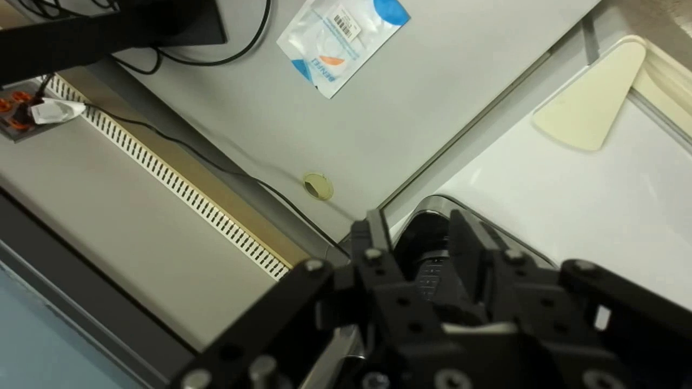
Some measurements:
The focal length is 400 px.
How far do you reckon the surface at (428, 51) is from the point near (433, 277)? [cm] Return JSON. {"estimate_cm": 39.0}
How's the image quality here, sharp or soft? It's a bit soft and grainy, but the main shapes are still easy to make out.
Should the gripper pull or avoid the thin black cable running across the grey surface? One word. Avoid
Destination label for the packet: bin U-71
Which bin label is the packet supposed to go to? The packet goes to bin U-71.
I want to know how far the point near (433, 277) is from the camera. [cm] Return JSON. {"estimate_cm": 48.4}
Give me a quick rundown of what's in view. A black gripper fills the bottom of the frame, over a dark object with metallic edges. Behind it are grey and white surfaces with a blue-and-white packet, a small round hole and a cream rounded-triangular piece at the right. On the left there's a perforated strip, a thin black cable and what looks like a power strip with orange sockets.
